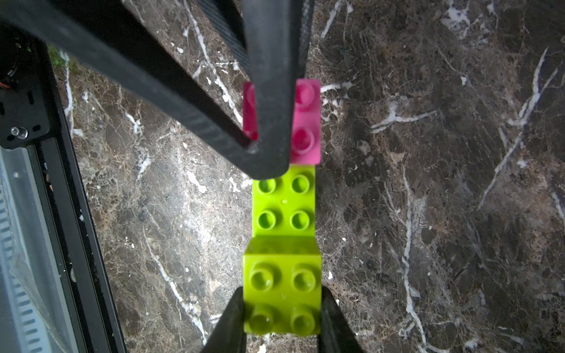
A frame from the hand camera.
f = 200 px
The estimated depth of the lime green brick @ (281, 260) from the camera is 8 cm.
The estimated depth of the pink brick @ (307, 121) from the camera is 8 cm.
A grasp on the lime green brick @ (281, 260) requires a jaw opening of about 3 cm.
